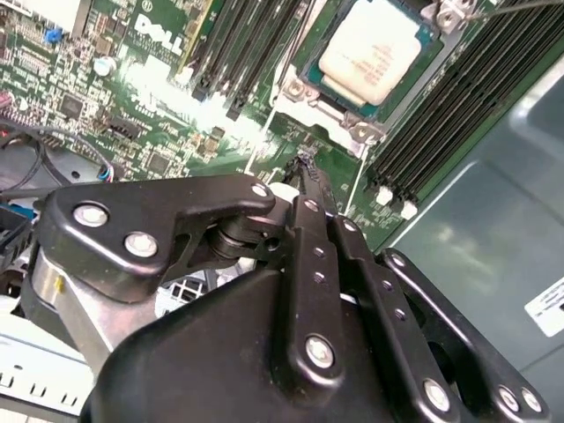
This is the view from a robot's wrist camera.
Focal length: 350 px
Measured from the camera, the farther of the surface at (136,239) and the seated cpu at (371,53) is the seated cpu at (371,53).
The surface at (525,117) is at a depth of 19.8 centimeters.
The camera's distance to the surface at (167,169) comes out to 22.8 centimeters.
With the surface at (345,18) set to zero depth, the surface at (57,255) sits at -10.5 centimeters.
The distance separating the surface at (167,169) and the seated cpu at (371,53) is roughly 14.1 centimeters.
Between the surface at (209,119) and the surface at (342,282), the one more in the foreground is the surface at (342,282).
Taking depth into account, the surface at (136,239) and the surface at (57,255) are 1.5 centimeters apart.
